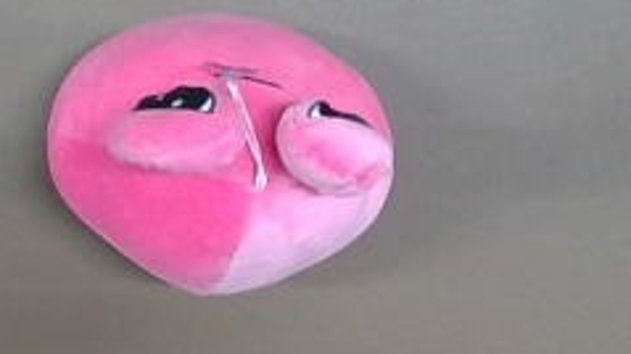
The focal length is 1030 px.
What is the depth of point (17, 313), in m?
0.647
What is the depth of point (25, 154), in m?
0.631
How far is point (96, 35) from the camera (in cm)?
62.1
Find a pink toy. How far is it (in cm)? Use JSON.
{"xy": [228, 154], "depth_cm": 44.8}
